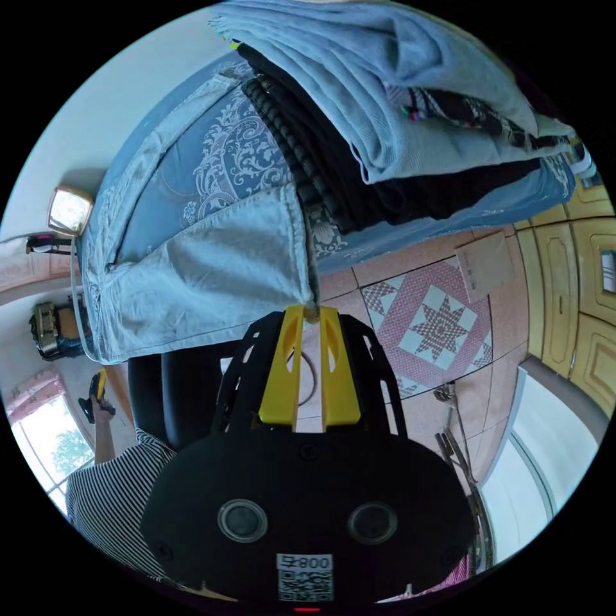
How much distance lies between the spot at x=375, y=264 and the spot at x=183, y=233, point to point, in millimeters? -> about 618 mm
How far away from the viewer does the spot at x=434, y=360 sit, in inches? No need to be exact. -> about 26 in
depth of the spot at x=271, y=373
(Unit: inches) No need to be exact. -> about 3 in
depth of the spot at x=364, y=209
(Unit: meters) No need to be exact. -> about 0.16 m
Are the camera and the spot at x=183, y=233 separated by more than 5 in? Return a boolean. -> true
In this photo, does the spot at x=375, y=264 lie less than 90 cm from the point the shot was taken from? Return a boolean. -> true
